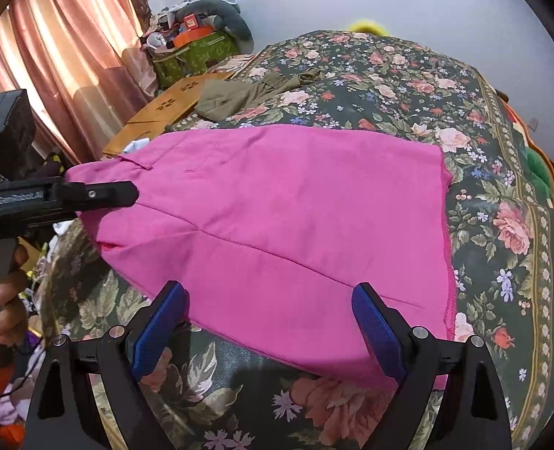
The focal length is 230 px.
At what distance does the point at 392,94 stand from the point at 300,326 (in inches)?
16.65

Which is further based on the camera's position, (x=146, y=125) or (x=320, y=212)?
(x=146, y=125)

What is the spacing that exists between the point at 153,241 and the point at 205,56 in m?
1.636

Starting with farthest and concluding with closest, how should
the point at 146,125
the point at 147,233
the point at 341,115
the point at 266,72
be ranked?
the point at 146,125 → the point at 266,72 → the point at 341,115 → the point at 147,233

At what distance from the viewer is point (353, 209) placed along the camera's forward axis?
14.3 cm

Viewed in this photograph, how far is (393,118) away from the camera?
0.283 metres

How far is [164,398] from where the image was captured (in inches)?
2.94

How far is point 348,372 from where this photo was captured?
86mm

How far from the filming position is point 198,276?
0.112 m

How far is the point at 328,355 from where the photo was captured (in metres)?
0.089

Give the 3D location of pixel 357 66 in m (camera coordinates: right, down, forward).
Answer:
(0.227, -0.437, 0.488)

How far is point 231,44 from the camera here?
4.296 ft

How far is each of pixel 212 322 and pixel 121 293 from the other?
0.221 feet

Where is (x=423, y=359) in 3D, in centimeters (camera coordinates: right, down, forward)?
(4.7, 4.2, 5.1)

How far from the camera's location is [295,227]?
133 mm

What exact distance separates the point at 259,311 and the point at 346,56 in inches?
27.61

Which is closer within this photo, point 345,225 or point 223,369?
point 223,369

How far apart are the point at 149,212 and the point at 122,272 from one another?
1.78 inches

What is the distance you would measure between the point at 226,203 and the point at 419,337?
5.14 inches

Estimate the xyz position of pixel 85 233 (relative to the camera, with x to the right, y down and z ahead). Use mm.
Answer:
(-202, 9, 176)

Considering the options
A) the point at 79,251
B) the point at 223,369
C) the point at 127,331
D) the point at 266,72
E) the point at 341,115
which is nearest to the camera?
the point at 127,331

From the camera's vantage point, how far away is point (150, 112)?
2.261 ft
